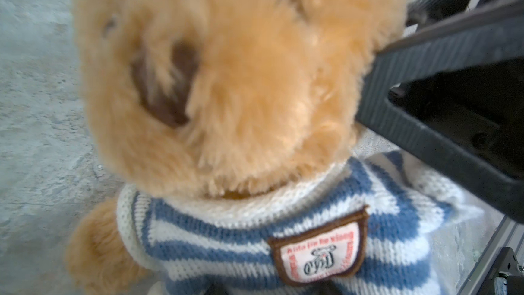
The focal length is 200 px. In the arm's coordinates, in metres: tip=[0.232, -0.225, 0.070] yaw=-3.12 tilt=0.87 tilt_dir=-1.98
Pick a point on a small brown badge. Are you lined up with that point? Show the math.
Small brown badge: pixel (322, 254)
Where the gripper would land, going straight down: (269, 289)
Error right in the image ≈ 0.004 m
Error up in the image ≈ 0.016 m
Image right, in the arm's axes = (cos(yaw), sin(yaw)) = (cos(-3.12), sin(-3.12)) = (-1.000, -0.022)
Image up, in the arm's axes = (-sin(yaw), cos(yaw)) = (0.022, -1.000)
Move = error right × image right + error up × image up = 0.004 × (-1.000, -0.022) + 0.016 × (0.022, -1.000) = (-0.004, -0.016) m
New position = tip + move = (0.232, -0.225) + (-0.004, -0.016) = (0.228, -0.241) m
Distance to move = √((-0.004)² + (-0.016)²) = 0.016 m
Lined up (within 0.02 m)? 0.016 < 0.02, so yes
